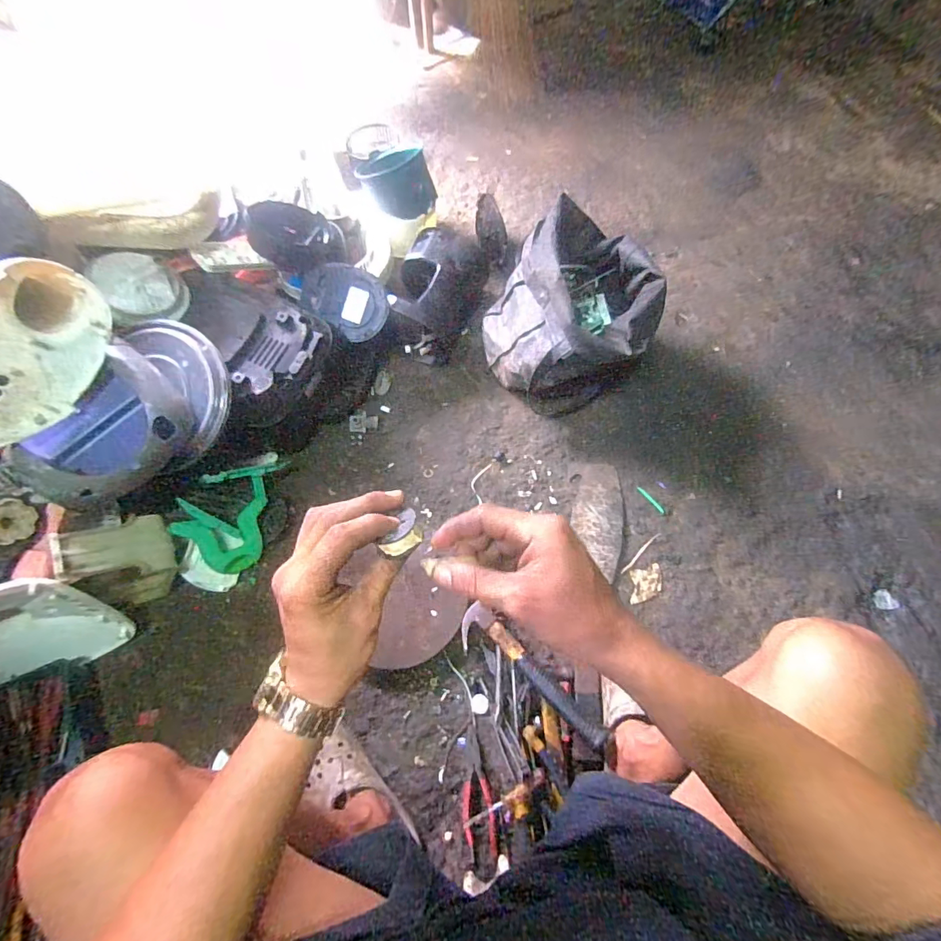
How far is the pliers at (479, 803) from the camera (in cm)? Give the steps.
Edges: (470, 718), (490, 879)
True size parallel to the image plane: about 25.5 cm
Size in pixels = sqrt((490 - 470)^2 + (879 - 718)^2) = 162 px
Focal length: about 460 px
Depth = focal length * true size / size in pixels = 460 * 25.5 / 162 = 72.4 cm
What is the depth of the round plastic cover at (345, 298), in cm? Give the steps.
Edges: (308, 272), (383, 329)
True size parallel to the image plane: about 19.4 cm
Size in pixels = sqrt((383 - 308)^2 + (329 - 272)^2) = 94 px
Depth = focal length * true size / size in pixels = 460 * 19.4 / 94 = 94.9 cm
